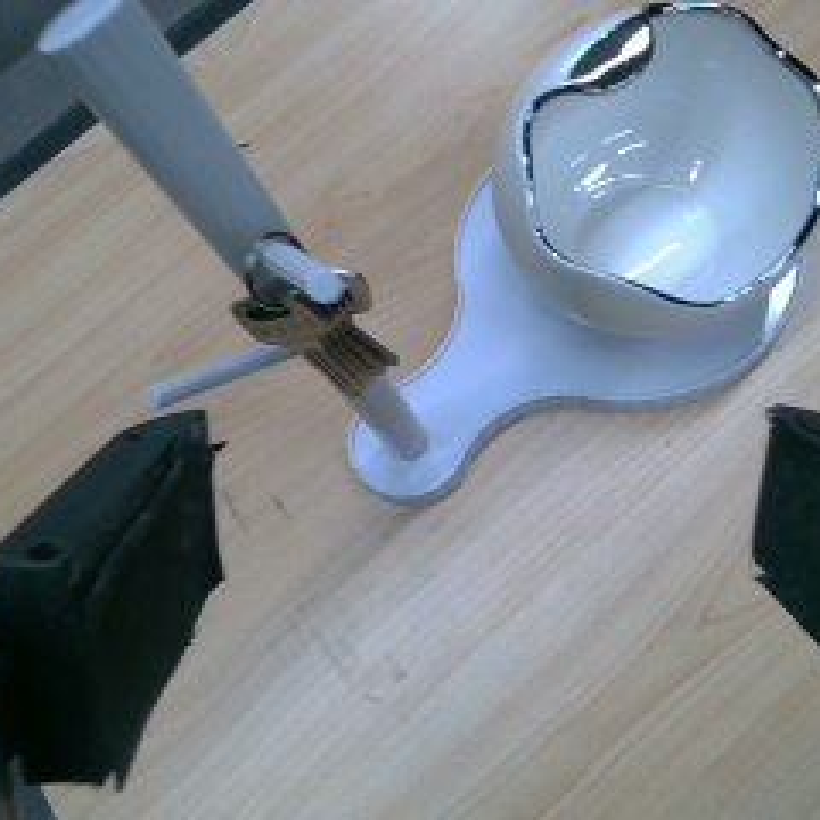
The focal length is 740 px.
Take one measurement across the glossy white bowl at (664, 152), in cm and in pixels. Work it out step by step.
Actual size ≈ 12.8 cm
Edges: (509, 115), (813, 217)
Apparent size = √((813 - 509)² + (217 - 115)²) = 321 px
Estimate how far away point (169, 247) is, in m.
0.442
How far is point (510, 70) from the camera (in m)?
0.435
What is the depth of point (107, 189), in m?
0.469
